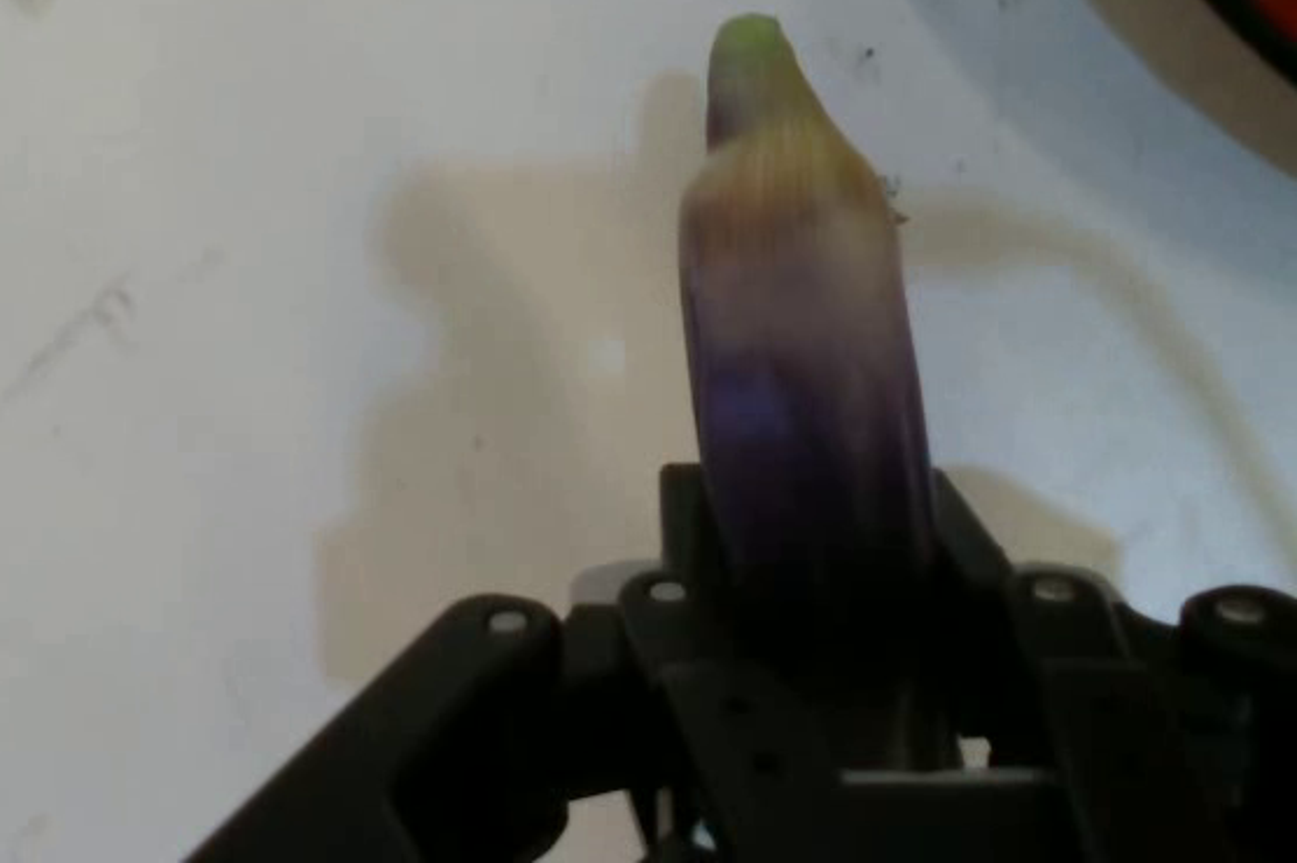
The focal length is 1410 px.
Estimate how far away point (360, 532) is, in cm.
26.8
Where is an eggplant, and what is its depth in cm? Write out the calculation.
Position in the image: (803, 374)
Edge pixels: (684, 327), (904, 297)
Size in pixels = sqrt((904 - 684)**2 + (327 - 297)**2) = 222 px
True size ~ 2.4 cm
Distance = focal length * true size / size in pixels = 1410 * 2.4 / 222 = 15.2 cm
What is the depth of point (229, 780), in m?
0.27
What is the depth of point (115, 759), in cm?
27.0
